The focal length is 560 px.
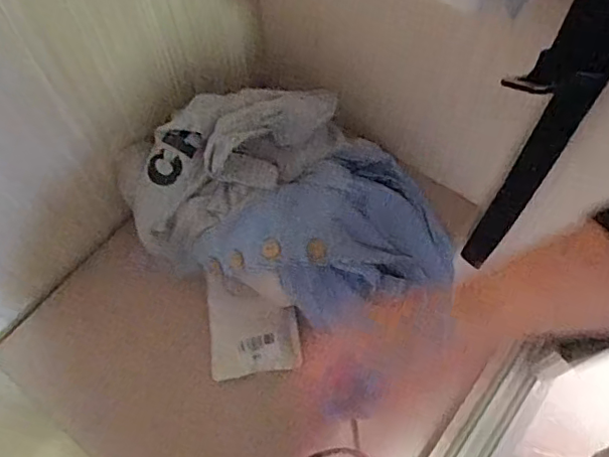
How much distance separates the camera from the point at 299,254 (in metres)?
0.548

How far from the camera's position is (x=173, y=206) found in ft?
1.905

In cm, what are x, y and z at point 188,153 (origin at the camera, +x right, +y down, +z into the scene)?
(-12.1, -7.8, 58.4)

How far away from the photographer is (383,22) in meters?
0.676

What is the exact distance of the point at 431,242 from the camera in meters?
0.661

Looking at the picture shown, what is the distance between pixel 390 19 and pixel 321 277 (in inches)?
13.14

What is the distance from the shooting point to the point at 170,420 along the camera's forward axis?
0.611 meters

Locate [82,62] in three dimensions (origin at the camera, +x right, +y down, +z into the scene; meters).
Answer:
(-0.204, -0.152, 0.514)

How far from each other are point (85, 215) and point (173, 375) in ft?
0.676

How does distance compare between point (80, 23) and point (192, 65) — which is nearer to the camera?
point (80, 23)

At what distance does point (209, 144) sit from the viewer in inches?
21.60

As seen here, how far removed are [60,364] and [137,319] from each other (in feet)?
0.303

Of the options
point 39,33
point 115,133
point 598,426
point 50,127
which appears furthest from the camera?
point 598,426

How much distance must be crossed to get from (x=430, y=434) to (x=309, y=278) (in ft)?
0.871

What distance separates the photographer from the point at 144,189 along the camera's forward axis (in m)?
0.587

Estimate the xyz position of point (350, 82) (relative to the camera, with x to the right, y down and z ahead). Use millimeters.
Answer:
(60, -191, 730)

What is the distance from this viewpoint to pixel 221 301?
0.632 meters

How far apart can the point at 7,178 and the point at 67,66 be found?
0.117 m

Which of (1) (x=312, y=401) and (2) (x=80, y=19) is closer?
(2) (x=80, y=19)

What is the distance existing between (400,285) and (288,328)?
134mm

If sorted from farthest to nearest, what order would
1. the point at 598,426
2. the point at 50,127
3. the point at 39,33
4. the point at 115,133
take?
the point at 598,426
the point at 115,133
the point at 50,127
the point at 39,33

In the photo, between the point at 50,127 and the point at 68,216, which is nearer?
the point at 50,127

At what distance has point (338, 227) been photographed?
1.911ft
